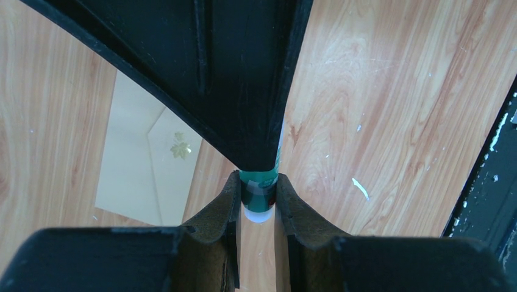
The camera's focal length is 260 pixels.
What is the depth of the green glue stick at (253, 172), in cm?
11.9
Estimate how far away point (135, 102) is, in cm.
29.5
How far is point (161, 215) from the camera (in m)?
0.320
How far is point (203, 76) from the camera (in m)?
0.071
